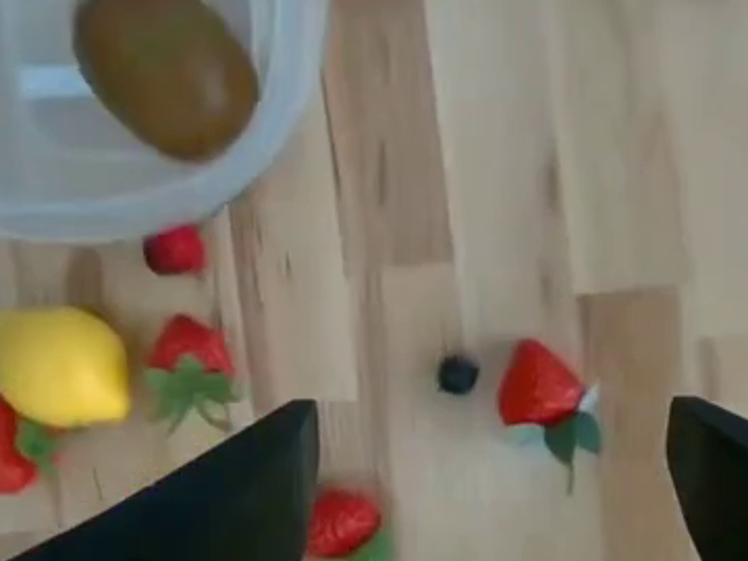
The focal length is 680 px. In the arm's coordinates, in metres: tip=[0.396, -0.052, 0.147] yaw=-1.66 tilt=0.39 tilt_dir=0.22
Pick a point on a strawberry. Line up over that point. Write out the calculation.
Strawberry: pixel (190, 368)
Going straight down, the gripper lands at: (511, 369)
Gap right in the picture ≈ -0.117 m
Gap up in the picture ≈ 0.001 m
Picture right, in the arm's axes = (cos(yaw), sin(yaw)) = (cos(-1.66), sin(-1.66)) = (-0.089, -0.996)
Picture up, in the arm's axes = (-sin(yaw), cos(yaw)) = (0.996, -0.089)
Move = gap right × picture right + gap up × picture up = -0.117 × (-0.089, -0.996) + 0.001 × (0.996, -0.089) = (0.011, 0.116) m
New position = tip + move = (0.396, -0.052) + (0.011, 0.116) = (0.407, 0.064) m
Distance to move = √(0.011² + 0.116²) = 0.117 m
Already lined up (within 0.02 m)? 0.117 ≥ 0.02, so no
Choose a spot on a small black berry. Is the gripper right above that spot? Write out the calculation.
Small black berry: pixel (458, 370)
Going straight down, the gripper lands at: (511, 369)
Gap right in the picture ≈ -0.020 m
Gap up in the picture ≈ -0.001 m
Picture right, in the arm's axes = (cos(yaw), sin(yaw)) = (cos(-1.66), sin(-1.66)) = (-0.089, -0.996)
Picture up, in the arm's axes = (-sin(yaw), cos(yaw)) = (0.996, -0.089)
Move = gap right × picture right + gap up × picture up = -0.020 × (-0.089, -0.996) + (-0.001) × (0.996, -0.089) = (0.001, 0.020) m
New position = tip + move = (0.396, -0.052) + (0.001, 0.020) = (0.397, -0.032) m
Distance to move = √(0.001² + 0.020²) = 0.02002 m
Lined up (within 0.02 m)? 0.02002 ≥ 0.02, so no
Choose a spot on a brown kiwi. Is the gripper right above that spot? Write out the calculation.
Brown kiwi: pixel (163, 59)
Going straight down, the gripper lands at: (511, 369)
Gap right in the picture ≈ -0.116 m
Gap up in the picture ≈ 0.106 m
Picture right, in the arm's axes = (cos(yaw), sin(yaw)) = (cos(-1.66), sin(-1.66)) = (-0.089, -0.996)
Picture up, in the arm's axes = (-sin(yaw), cos(yaw)) = (0.996, -0.089)
Move = gap right × picture right + gap up × picture up = -0.116 × (-0.089, -0.996) + 0.106 × (0.996, -0.089) = (0.116, 0.106) m
New position = tip + move = (0.396, -0.052) + (0.116, 0.106) = (0.512, 0.054) m
Distance to move = √(0.116² + 0.106²) = 0.157 m
Lined up (within 0.02 m)? 0.157 ≥ 0.02, so no
